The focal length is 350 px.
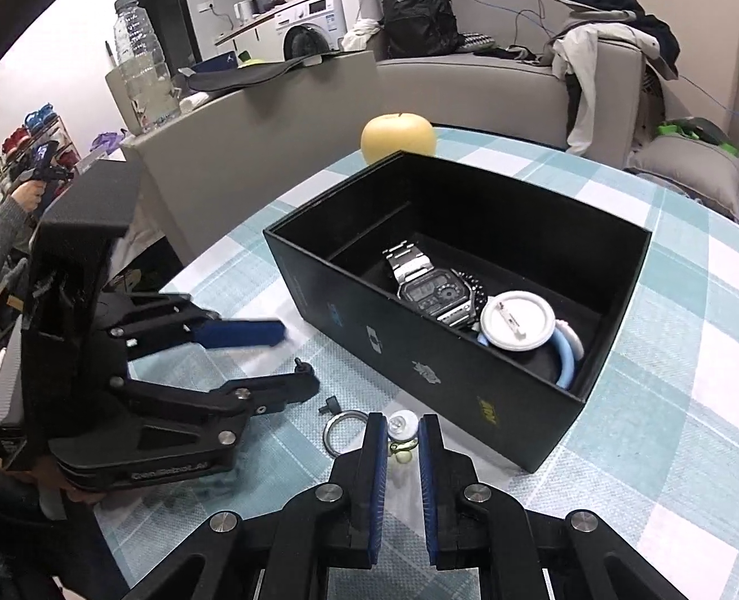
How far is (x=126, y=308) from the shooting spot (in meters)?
0.171

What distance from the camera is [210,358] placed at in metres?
0.225

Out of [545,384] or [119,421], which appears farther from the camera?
[119,421]

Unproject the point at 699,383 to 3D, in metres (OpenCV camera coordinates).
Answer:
(0.199, 0.046, 0.135)

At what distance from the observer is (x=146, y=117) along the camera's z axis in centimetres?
34.2

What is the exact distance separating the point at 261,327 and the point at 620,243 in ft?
0.697

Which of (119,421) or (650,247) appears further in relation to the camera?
(650,247)

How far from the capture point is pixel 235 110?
34.6cm

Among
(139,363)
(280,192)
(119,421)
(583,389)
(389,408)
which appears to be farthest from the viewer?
(280,192)

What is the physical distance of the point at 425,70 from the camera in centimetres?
121.8

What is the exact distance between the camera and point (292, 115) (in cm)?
39.6

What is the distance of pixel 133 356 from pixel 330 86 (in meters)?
0.414

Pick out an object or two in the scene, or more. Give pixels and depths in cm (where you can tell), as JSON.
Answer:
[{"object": "silver watch", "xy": [430, 290], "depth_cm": 19.4}, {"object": "water bottle", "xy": [140, 65]}, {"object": "open black box", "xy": [428, 361], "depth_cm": 13.8}, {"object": "round white pin badge", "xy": [518, 319], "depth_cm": 17.9}]

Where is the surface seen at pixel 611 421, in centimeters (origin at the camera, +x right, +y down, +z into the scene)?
(12.5, 6.1, 13.9)

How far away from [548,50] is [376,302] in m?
1.337

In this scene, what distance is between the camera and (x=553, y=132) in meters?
1.034

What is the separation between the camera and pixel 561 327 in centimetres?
16.7

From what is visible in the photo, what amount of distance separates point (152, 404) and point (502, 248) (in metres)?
0.219
